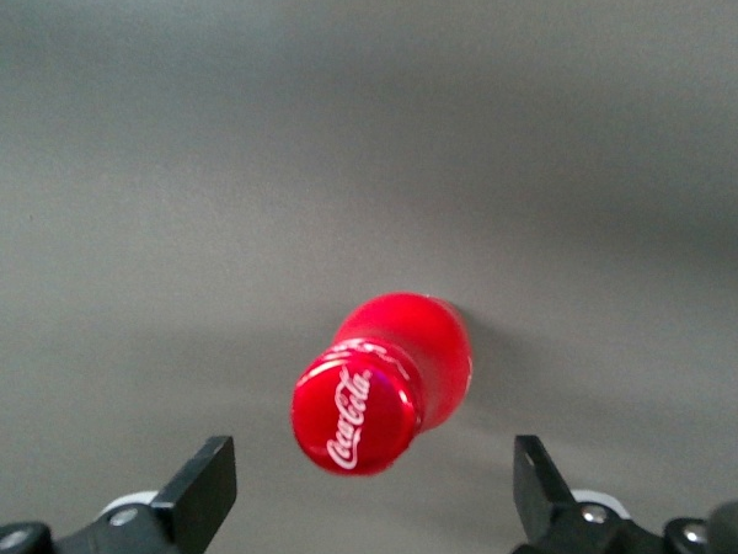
**Question:** How should the TCP move, along its own three axes, to reach the coke bottle near x=383, y=383? A rough figure will do. Answer in a sentence.
**Answer:** I'd say 0.01 metres right, 0.04 metres up and 0.06 metres back.

